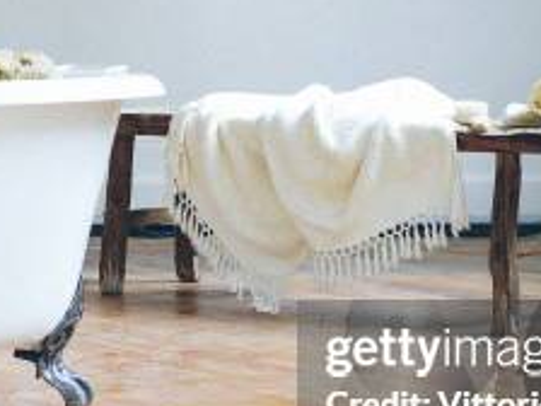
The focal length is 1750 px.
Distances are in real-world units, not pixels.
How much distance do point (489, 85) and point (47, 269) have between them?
268cm

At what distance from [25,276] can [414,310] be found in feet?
4.58

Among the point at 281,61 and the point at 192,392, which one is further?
the point at 281,61

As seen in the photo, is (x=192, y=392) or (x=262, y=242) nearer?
(x=192, y=392)

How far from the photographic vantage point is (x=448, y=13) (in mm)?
5203

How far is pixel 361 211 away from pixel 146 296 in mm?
800

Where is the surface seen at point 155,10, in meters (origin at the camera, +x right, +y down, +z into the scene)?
(-0.34, -0.57, 5.17)

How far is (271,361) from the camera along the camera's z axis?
3.40 metres

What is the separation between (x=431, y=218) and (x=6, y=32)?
6.70ft

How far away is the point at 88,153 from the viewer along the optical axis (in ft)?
9.10

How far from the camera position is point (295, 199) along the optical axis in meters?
3.70

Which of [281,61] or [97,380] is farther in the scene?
[281,61]

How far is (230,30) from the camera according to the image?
5180mm

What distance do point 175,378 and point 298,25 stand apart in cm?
215

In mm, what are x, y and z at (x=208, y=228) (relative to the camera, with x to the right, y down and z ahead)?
(-137, 56, 3876)

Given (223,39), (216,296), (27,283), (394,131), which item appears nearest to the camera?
(27,283)

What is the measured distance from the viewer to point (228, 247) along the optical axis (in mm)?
3845

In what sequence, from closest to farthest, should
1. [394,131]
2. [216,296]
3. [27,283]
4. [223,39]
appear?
[27,283] → [394,131] → [216,296] → [223,39]

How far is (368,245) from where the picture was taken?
365cm

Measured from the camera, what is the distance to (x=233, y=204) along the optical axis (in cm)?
380

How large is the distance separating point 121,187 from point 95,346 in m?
0.76

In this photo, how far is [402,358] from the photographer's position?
3465mm

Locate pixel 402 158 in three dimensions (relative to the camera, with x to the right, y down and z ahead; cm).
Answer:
(26, -9, 354)
